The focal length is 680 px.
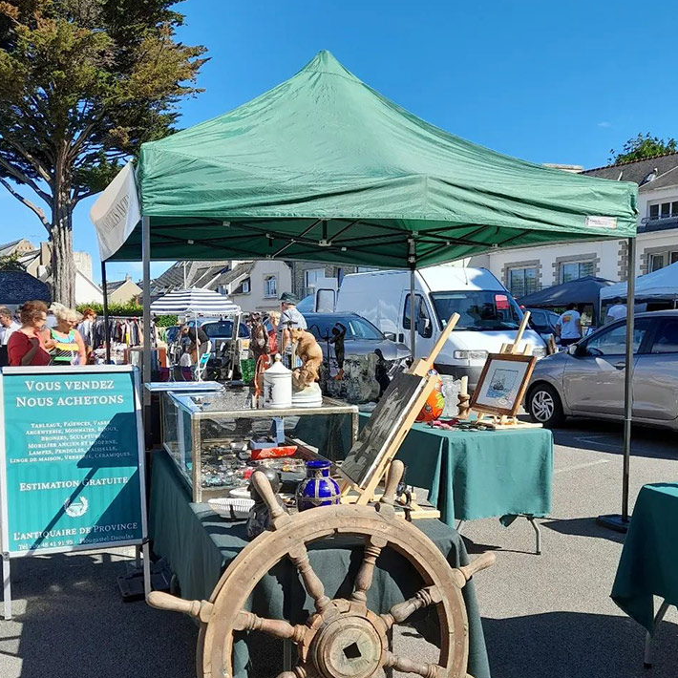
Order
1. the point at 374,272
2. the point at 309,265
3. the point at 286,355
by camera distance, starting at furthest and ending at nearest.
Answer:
the point at 309,265 → the point at 374,272 → the point at 286,355

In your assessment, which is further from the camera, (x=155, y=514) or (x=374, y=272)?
(x=374, y=272)

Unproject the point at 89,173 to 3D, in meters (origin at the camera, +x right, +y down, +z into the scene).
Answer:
(-9.08, -6.02, 24.57)

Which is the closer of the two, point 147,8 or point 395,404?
point 395,404

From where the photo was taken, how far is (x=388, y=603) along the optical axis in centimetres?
244

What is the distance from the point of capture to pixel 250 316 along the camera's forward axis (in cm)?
2057

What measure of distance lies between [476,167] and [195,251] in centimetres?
341

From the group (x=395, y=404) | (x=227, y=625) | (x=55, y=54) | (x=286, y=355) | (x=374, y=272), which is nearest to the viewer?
(x=227, y=625)

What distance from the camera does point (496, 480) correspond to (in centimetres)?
449

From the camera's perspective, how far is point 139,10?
76.3 feet

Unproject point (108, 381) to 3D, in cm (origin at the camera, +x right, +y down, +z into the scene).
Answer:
(-139, 26, 405)

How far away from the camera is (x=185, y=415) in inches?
133

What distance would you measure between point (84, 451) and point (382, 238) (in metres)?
3.94

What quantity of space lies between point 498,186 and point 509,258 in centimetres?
3089

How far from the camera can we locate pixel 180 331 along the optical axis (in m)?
19.0

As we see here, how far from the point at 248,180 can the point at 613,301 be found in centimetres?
1921

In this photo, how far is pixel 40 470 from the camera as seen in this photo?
12.7ft

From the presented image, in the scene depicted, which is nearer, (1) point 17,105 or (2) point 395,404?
(2) point 395,404

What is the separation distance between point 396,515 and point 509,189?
7.97 feet

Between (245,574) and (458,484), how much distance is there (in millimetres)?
2489

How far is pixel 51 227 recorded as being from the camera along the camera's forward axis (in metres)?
25.3

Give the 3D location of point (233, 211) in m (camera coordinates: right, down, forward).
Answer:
(-0.57, -0.69, 3.66)

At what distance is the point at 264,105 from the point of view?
5.00m
